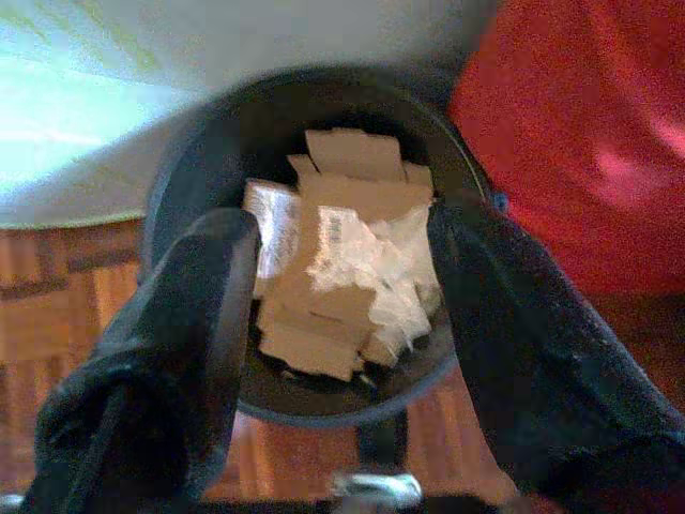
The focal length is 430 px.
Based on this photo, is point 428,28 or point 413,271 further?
point 413,271

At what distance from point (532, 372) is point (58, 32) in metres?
0.32

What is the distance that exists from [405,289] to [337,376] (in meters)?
0.11

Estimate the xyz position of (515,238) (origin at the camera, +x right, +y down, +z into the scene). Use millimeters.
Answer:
(29, -3, 72)

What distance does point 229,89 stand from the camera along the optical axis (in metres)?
0.36

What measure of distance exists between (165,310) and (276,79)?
1.091 feet

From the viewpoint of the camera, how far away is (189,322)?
0.203ft

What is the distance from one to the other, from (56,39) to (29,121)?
0.407 feet

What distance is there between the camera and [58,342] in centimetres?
70.5

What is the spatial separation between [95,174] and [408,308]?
1.261 ft

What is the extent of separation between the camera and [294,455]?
0.60 meters

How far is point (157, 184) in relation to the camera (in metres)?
0.37

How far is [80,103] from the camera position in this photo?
1.122 ft

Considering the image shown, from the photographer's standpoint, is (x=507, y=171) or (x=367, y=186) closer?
(x=507, y=171)

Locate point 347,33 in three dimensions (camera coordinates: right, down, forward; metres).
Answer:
(0.005, -0.162, 0.315)

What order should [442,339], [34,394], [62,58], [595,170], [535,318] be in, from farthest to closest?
[34,394]
[442,339]
[62,58]
[595,170]
[535,318]

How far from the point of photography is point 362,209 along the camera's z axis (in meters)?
0.45

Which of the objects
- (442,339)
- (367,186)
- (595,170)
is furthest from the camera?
(367,186)

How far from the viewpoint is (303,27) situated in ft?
0.98

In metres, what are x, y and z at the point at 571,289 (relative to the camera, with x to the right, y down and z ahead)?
(0.035, 0.005, 0.065)

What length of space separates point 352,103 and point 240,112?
100 millimetres

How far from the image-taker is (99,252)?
2.317 ft

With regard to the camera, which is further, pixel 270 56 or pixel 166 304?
pixel 270 56
